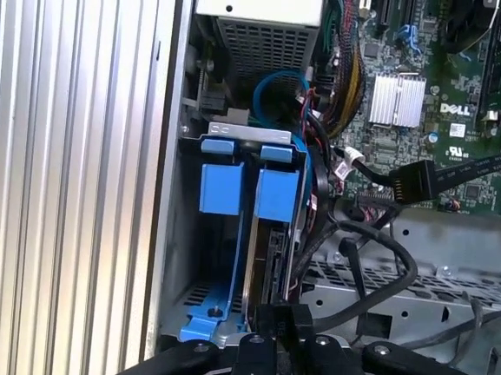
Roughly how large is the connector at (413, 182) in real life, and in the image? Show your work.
True size ≈ 1.5 cm
Endpoints: (393, 186), (436, 179)
Size in the image = sqrt((436 - 393)^2 + (186 - 179)^2) = 44 px
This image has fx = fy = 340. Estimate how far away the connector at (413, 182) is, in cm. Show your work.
Distance = focal length * true size / size in the image = 340 * 1.5 / 44 = 11.6 cm
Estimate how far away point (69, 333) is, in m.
0.353
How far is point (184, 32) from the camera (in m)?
0.166
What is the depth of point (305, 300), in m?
0.243
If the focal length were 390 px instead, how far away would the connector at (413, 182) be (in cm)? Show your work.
Distance = focal length * true size / size in the image = 390 * 1.5 / 44 = 13.3 cm
